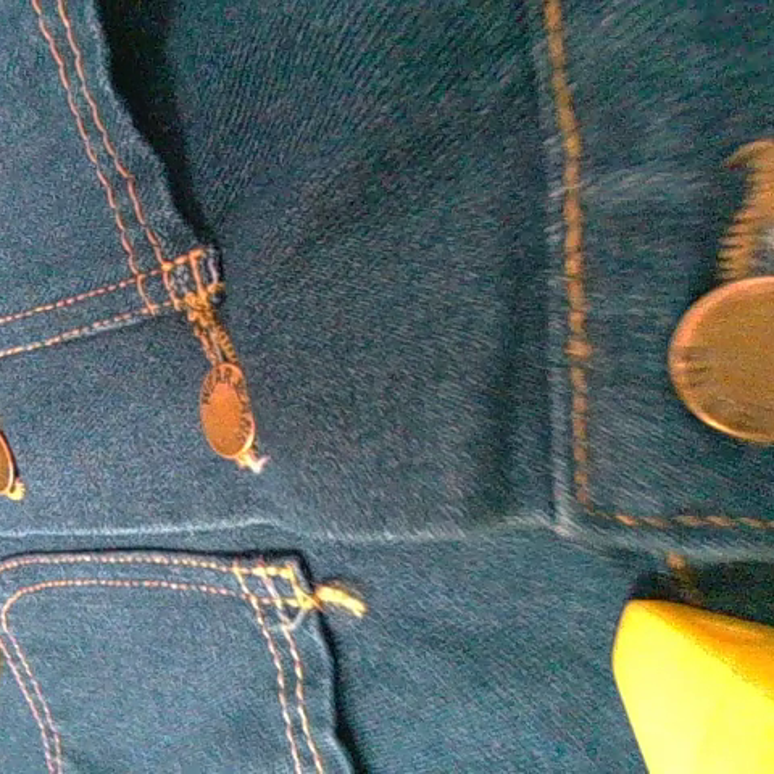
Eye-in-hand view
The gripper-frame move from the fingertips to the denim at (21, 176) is 0.054 metres left, 0.058 metres up and 0.056 metres forward.
